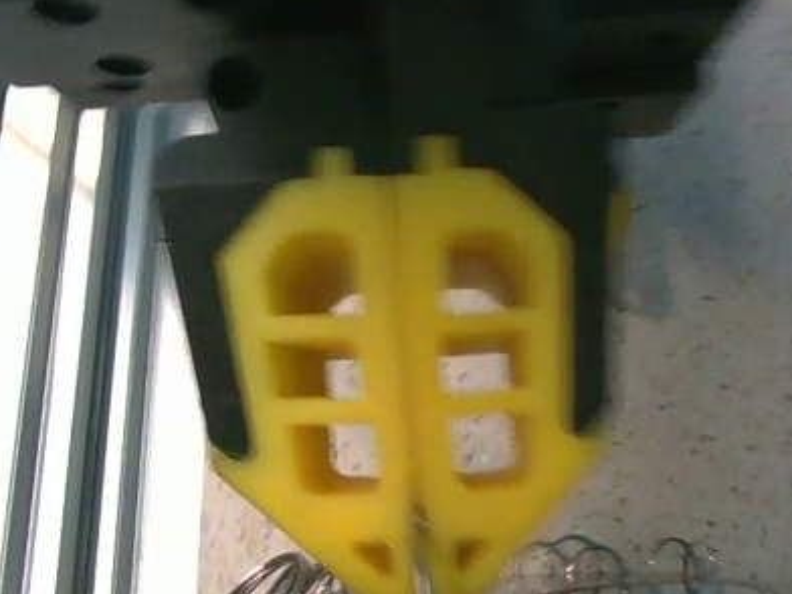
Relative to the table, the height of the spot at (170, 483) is 0.00 meters.
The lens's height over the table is 0.27 meters.
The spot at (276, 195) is 0.19 meters above the table.
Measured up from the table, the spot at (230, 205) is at 0.19 meters.
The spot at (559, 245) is 0.19 meters above the table.
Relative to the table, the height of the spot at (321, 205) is 0.19 meters.
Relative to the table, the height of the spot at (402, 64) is 0.20 meters.
